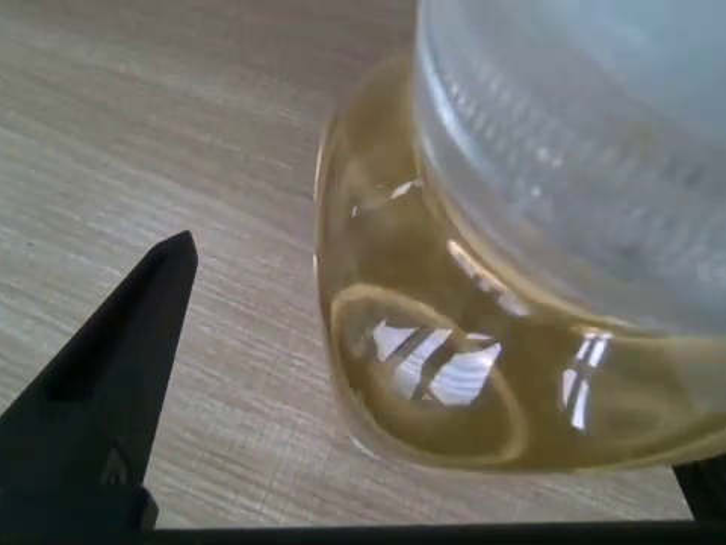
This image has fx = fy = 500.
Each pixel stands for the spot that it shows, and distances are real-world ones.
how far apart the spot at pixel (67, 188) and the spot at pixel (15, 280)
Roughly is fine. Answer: About 5cm.
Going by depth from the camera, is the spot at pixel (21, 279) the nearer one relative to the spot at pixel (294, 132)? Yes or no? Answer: Yes.
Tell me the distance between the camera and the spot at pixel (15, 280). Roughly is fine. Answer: About 22cm.
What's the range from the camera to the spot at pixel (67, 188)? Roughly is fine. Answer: About 24cm.
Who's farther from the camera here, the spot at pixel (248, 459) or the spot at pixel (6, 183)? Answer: The spot at pixel (6, 183).
